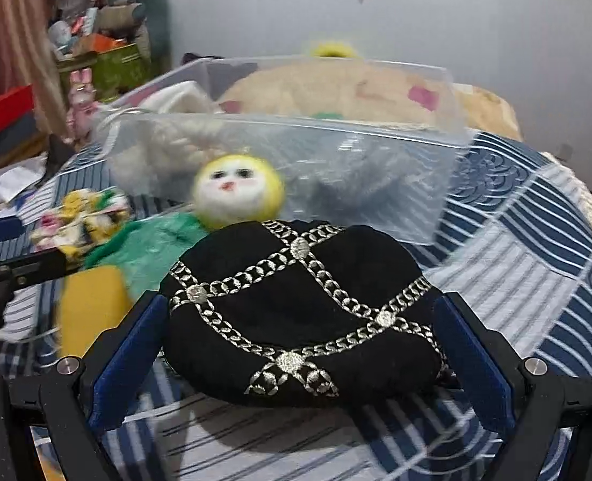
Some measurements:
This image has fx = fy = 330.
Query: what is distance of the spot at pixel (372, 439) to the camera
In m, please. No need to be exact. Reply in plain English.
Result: From the viewpoint of this photo, the spot at pixel (372, 439) is 0.11 m away.
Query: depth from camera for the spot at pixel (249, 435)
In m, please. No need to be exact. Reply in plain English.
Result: In camera coordinates, the spot at pixel (249, 435) has a depth of 0.12 m.
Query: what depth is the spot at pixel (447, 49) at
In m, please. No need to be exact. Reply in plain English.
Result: Measured from the camera, the spot at pixel (447, 49) is 1.21 m away.
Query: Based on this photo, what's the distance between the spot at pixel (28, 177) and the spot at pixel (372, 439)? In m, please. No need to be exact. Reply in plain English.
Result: The estimated distance from the spot at pixel (372, 439) to the spot at pixel (28, 177) is 0.94 m.
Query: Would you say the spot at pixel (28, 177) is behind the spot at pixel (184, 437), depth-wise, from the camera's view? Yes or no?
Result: yes
